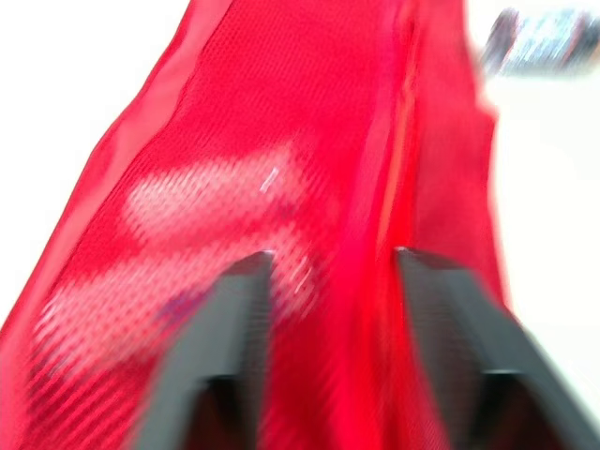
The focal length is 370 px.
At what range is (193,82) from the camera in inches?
6.18

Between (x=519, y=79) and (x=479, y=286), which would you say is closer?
(x=479, y=286)

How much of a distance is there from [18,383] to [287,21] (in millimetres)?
178

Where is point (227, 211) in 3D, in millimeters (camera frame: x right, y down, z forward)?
(-25, -5, 124)

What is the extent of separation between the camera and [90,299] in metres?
0.11

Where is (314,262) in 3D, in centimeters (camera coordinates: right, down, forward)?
(0.4, 1.1, 11.1)

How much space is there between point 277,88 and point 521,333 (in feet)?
0.42

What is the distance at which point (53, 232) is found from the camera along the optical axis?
12.6 centimetres

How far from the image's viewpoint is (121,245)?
0.12 meters

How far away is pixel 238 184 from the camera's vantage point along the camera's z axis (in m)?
0.13

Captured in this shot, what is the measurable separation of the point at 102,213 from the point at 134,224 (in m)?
0.01

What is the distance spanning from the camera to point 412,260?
8.8 centimetres

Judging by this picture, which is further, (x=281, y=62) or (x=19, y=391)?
(x=281, y=62)

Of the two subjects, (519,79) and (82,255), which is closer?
(82,255)

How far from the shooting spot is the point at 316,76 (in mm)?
158

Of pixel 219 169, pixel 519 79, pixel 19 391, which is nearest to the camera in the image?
pixel 19 391

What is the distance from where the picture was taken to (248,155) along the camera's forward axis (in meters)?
0.14

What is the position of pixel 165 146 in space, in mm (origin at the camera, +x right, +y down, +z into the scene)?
(-52, -30, 140)

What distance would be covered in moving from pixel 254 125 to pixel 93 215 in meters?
0.07

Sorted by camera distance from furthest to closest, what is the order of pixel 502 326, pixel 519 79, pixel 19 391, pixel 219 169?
pixel 519 79
pixel 219 169
pixel 19 391
pixel 502 326

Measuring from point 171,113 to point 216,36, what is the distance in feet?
0.16

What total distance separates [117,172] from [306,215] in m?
0.07

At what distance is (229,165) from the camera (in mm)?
133
